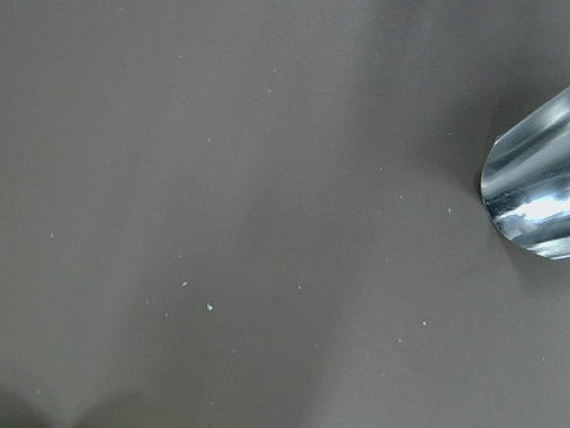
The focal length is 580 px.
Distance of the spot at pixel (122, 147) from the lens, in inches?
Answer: 13.3 in
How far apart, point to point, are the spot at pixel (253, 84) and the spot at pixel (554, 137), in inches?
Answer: 6.6 in
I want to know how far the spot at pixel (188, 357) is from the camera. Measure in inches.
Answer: 12.9 in
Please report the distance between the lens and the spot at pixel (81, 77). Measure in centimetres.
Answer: 34.2 cm
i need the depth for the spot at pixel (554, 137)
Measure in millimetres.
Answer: 305 mm
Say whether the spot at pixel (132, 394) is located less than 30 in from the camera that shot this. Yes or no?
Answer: yes
